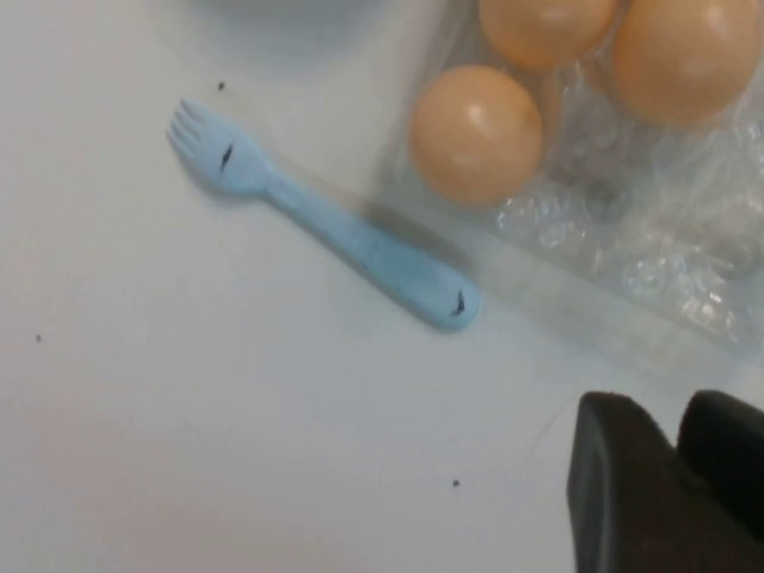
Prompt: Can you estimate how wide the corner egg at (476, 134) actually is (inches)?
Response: 1.7 inches

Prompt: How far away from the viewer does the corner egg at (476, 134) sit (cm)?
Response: 23.1 centimeters

